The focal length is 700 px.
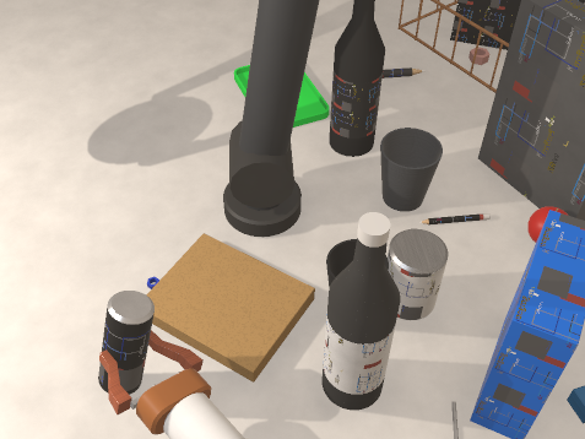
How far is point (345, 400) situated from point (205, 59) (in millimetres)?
769

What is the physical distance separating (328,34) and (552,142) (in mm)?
564

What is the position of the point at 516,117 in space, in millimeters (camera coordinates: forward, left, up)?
(1050, -332, 152)

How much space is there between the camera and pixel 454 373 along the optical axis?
2.949 ft

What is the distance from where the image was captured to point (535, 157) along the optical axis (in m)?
1.05

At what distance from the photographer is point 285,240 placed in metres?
1.04

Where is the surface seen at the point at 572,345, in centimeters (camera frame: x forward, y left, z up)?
(68.2, -26.7, -12.0)

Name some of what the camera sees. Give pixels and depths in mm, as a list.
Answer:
- box (229, 305): 932 mm
- pen (456, 218): 1065 mm

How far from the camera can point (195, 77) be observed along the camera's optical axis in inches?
51.73

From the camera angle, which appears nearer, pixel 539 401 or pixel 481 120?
pixel 539 401

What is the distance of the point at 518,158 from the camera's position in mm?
1085

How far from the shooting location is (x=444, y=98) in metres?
1.27

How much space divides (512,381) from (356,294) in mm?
204

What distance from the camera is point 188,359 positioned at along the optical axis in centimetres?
81.4

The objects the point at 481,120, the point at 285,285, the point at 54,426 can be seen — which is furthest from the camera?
the point at 481,120

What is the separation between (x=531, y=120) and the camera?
102.8 centimetres

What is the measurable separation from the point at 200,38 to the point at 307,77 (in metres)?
0.26
